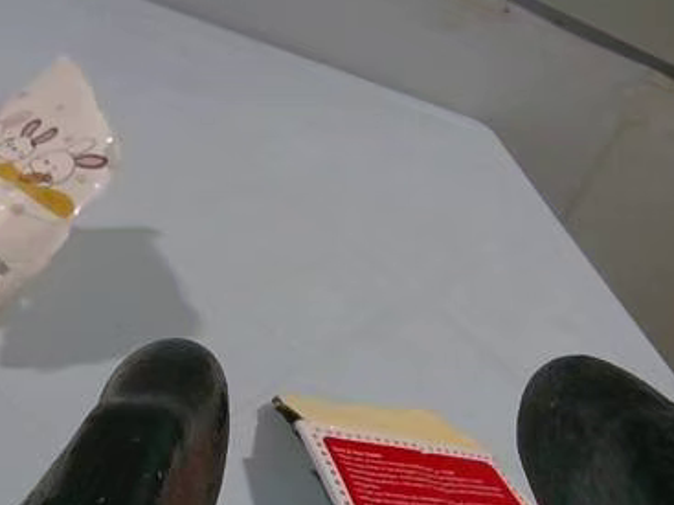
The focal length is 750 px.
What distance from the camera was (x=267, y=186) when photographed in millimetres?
426

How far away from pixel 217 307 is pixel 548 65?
2.029 feet

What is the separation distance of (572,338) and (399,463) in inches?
8.74

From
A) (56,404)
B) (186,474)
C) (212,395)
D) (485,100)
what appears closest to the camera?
(186,474)

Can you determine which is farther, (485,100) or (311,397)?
(485,100)

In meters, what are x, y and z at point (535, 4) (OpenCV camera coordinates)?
(0.202, -0.252, 0.791)

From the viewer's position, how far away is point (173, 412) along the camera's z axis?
77 mm

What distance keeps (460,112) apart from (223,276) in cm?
55.7

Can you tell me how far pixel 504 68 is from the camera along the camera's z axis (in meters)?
0.813

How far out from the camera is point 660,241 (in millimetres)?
883

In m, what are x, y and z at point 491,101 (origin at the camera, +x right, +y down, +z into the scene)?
(0.165, -0.160, 0.823)

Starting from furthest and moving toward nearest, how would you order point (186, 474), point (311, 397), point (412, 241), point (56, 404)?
point (412, 241)
point (311, 397)
point (56, 404)
point (186, 474)

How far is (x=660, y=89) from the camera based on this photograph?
0.825m

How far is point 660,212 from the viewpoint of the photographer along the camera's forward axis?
34.22 inches

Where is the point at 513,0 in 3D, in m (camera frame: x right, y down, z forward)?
(0.179, -0.255, 0.789)

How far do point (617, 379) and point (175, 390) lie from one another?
5.3 cm

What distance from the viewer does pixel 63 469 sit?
0.223ft

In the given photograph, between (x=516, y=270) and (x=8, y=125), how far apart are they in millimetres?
321

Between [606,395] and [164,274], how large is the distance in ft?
0.797

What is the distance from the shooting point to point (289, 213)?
407 millimetres

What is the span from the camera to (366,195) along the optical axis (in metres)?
0.477

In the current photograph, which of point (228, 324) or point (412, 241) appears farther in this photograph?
point (412, 241)

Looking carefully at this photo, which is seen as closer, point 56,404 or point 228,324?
point 56,404
